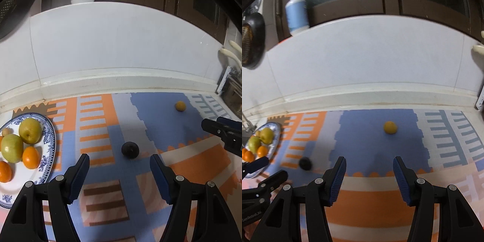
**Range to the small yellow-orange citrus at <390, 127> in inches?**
9.1in.

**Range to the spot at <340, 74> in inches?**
11.5in.

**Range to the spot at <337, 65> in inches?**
10.7in.

